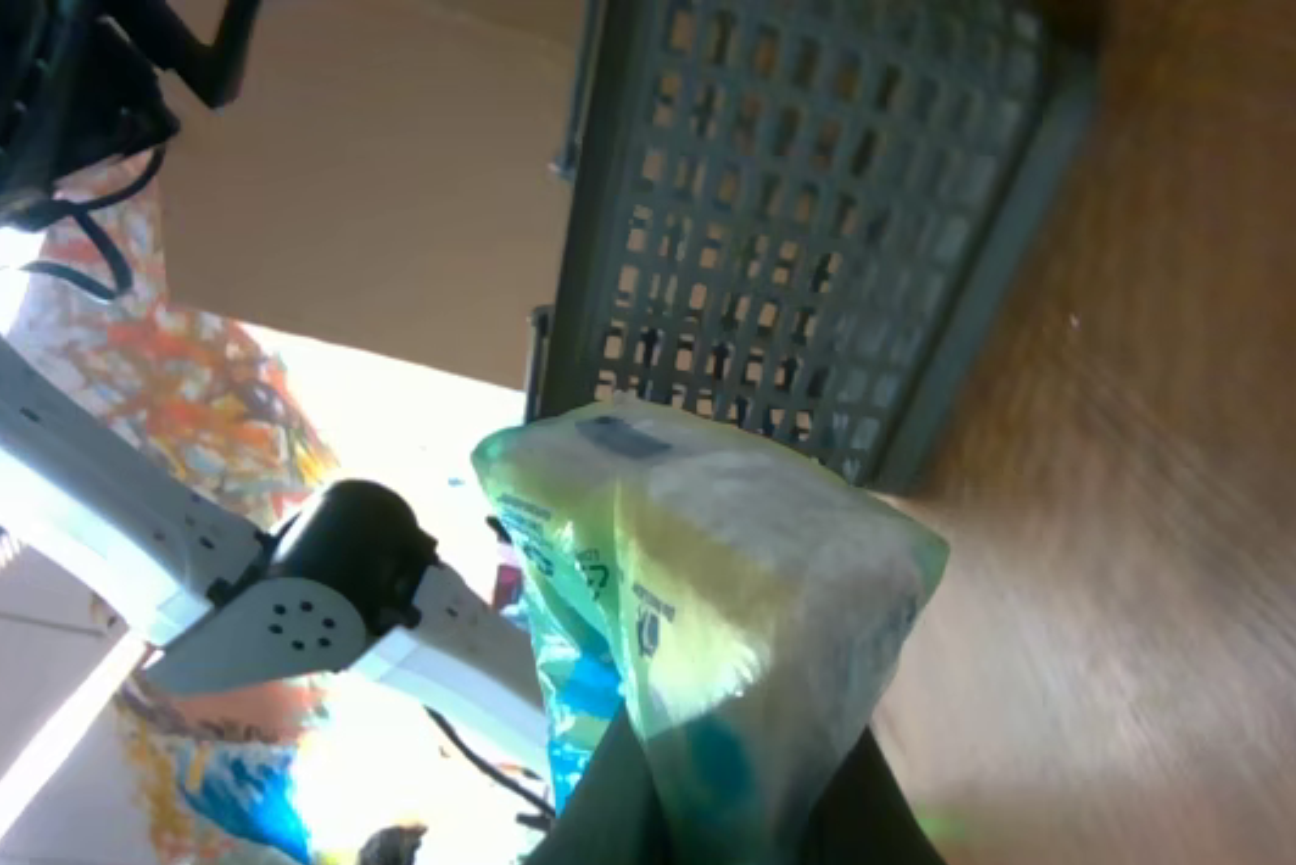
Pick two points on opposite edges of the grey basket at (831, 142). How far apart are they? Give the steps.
Actual span ~ 27.6 cm
Opposite edges: (578, 178), (1017, 260)
Span in pixels = sqrt((1017 - 578)**2 + (260 - 178)**2) = 447 px
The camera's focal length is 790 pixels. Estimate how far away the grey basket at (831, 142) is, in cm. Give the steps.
Depth = focal length * actual span / span in pixels = 790 * 27.6 / 447 = 48.8 cm
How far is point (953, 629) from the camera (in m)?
0.476
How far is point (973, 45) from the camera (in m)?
0.431
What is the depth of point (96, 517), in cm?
38.3
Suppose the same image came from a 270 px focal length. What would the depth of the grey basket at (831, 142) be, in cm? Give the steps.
Depth = focal length * actual span / span in pixels = 270 * 27.6 / 447 = 16.7 cm
